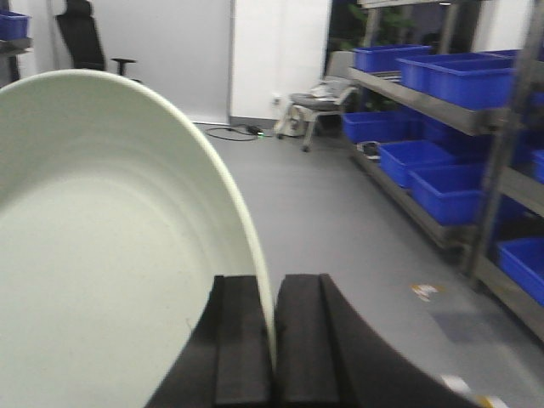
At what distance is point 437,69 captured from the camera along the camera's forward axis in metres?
2.109

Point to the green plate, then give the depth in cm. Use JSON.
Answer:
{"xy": [110, 255], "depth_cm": 16.7}

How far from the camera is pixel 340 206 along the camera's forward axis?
2.638m

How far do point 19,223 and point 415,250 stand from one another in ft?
7.112

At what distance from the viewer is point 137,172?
16.3 centimetres

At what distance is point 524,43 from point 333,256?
46.28 inches

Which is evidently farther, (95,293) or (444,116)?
(444,116)

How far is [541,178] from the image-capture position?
1570 mm

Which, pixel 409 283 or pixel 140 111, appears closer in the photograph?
pixel 140 111

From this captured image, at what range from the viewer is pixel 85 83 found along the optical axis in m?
0.155

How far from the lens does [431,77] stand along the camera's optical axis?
218.0cm

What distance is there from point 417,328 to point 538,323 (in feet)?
1.412

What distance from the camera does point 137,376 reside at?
16.0 centimetres

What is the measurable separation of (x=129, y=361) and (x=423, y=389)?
12.8 centimetres

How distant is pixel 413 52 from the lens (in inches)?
123.19

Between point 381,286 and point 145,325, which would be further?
point 381,286

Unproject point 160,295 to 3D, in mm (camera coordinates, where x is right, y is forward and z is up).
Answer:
(-42, 159, -40)

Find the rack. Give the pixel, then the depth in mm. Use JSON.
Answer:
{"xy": [424, 103], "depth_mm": 2237}

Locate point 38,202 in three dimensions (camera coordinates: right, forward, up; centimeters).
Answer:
(-9.7, 17.7, -0.5)
